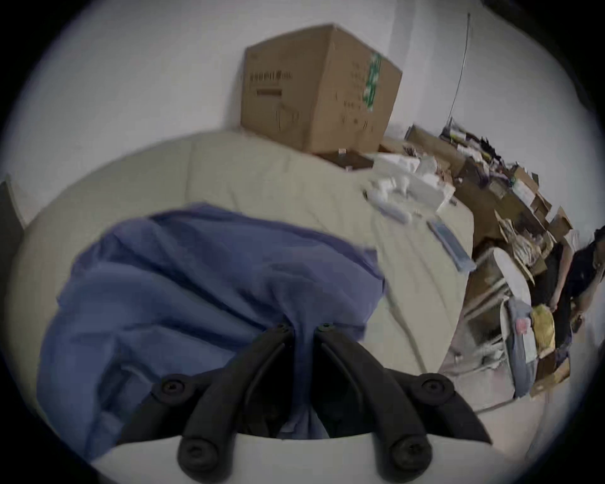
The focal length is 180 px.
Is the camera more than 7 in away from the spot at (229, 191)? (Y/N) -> Y
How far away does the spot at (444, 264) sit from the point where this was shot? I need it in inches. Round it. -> approx. 11 in
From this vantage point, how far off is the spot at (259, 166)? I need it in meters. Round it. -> approx. 0.44 m
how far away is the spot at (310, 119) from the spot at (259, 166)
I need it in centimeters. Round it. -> approx. 26 cm
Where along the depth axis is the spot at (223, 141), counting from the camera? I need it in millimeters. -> approx. 592 mm
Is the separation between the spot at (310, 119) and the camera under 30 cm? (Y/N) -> N
